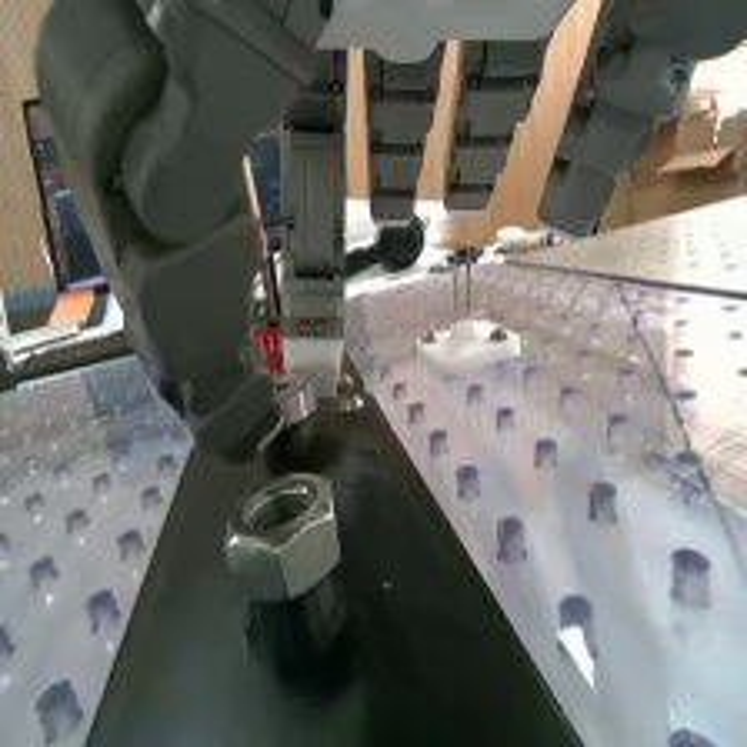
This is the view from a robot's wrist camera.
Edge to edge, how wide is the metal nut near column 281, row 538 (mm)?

17 millimeters

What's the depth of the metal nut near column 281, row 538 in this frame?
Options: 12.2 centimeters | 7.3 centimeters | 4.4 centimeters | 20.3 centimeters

7.3 centimeters

